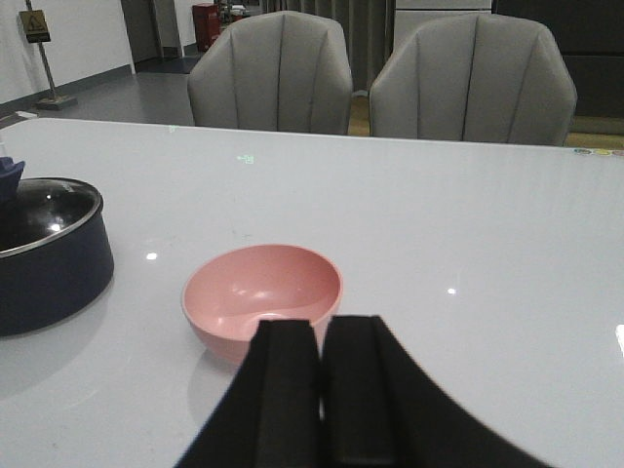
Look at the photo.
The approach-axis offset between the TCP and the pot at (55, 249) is 29.6 centimeters.
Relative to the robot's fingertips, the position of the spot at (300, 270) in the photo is higher.
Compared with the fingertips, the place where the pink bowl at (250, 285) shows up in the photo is higher.
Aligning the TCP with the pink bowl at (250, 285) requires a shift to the left.
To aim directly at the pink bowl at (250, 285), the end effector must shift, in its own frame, down.
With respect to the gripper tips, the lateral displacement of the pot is 23.1 centimeters left.
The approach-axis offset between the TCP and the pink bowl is 30.6 centimeters.
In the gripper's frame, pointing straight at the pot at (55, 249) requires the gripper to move down.
